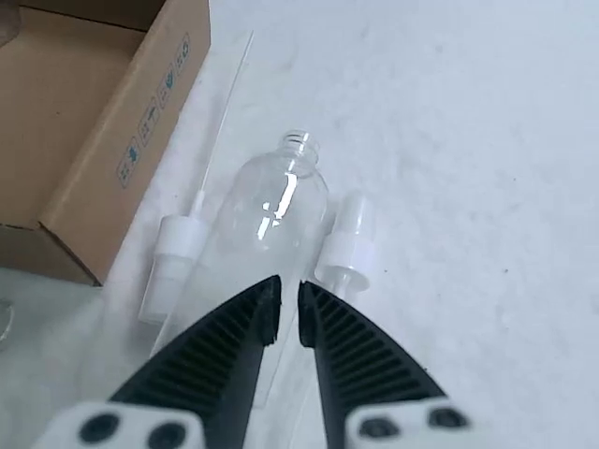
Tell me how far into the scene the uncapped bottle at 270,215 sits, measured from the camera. That's 206 millimetres.
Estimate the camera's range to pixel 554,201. Around 233 millimetres.
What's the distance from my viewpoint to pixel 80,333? Close to 174 millimetres.
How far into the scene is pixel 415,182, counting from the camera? 230 millimetres from the camera.
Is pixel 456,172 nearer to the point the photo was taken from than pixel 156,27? No
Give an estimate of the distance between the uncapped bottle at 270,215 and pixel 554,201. 156 millimetres
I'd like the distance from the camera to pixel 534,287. About 207 millimetres from the camera.
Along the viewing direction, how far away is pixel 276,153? The camera is 220 millimetres from pixel 276,153.
